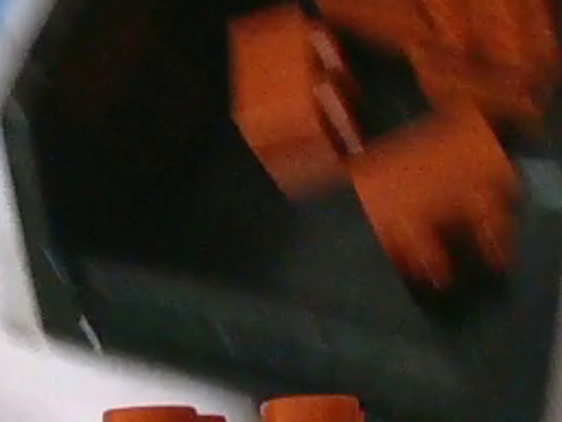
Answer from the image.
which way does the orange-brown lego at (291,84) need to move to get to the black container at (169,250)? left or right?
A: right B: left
B: left

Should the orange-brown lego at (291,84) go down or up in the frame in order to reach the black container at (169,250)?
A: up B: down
B: down

